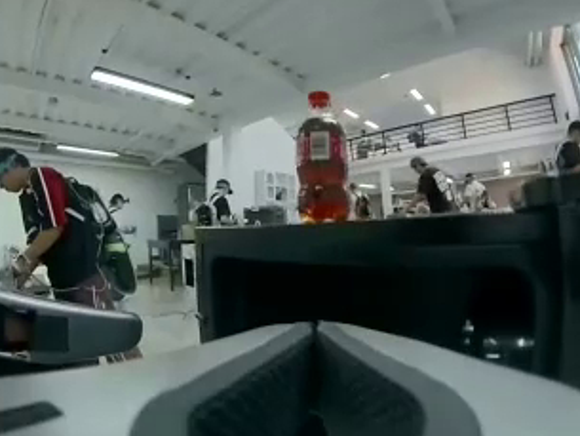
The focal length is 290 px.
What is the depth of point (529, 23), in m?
1.921
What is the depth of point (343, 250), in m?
0.213
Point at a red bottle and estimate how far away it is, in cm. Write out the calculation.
Location: (322, 139)
Edge pixels: (297, 157), (346, 156)
Span in pixels = sqrt((346 - 297)^2 + (157 - 156)^2) = 49 px
True span: about 5.5 cm
Depth = focal length * true span / span in pixels = 290 * 5.5 / 49 = 32.6 cm
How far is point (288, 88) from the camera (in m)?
3.304
